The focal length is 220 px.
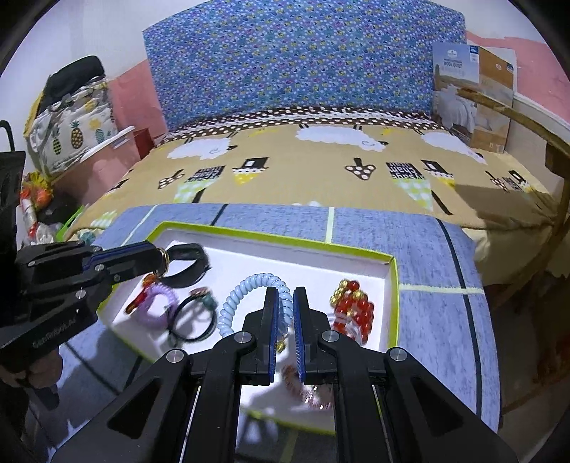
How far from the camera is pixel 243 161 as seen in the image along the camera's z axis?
61.5 cm

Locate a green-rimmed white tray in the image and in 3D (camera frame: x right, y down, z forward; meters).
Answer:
(285, 240), at (0.002, 0.002, 0.212)

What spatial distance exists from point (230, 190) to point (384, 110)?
1027 mm

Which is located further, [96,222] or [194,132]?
[194,132]

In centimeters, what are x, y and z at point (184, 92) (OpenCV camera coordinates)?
(-60.3, -89.0, 101.5)

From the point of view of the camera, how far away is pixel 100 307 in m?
0.168

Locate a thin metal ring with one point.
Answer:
(165, 264)

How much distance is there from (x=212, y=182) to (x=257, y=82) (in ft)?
2.756

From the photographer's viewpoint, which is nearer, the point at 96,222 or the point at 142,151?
the point at 96,222

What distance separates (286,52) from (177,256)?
116.6cm

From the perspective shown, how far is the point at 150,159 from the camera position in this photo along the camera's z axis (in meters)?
0.826

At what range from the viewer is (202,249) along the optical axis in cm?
23.1

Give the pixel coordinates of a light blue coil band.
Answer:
[242, 289]

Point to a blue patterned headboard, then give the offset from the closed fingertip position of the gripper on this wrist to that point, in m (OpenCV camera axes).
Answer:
(303, 61), offset (0.102, -0.965, 0.734)

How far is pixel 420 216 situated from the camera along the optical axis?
25.3 cm

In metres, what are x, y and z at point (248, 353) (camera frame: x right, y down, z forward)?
(-0.013, 0.042, 0.072)

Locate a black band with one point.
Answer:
[192,262]

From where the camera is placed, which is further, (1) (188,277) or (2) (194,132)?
(2) (194,132)

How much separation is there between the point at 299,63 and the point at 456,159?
0.883 meters

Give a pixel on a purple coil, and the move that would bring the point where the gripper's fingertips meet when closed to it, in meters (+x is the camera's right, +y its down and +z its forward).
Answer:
(157,303), offset (-0.137, 0.033, 0.072)

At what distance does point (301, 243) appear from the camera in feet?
0.680

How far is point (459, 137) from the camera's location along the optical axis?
28.02 inches

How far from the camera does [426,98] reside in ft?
2.816
